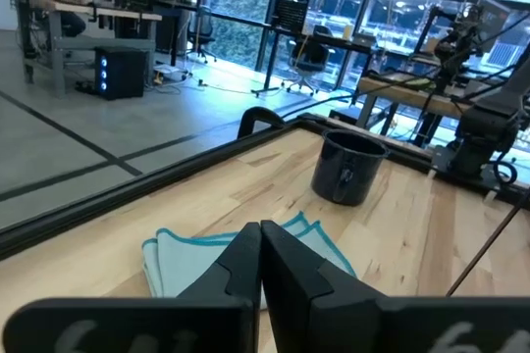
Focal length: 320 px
So in this frame, is the black mug off to the left or the right of the gripper?
[A] right
[B] left
[A]
Which way, up or down in the image, would the cloth at pixel 179,256 have to slide to end up at the black mug?
[A] up
[B] down
[A]
if the gripper shifts left, is it moving away from the cloth at pixel 179,256?
[A] Yes
[B] No
[B]
Quick check: if the gripper pushes 0.2 m straight ahead, do the fingertips stop short of the black mug?
[A] Yes
[B] No
[A]
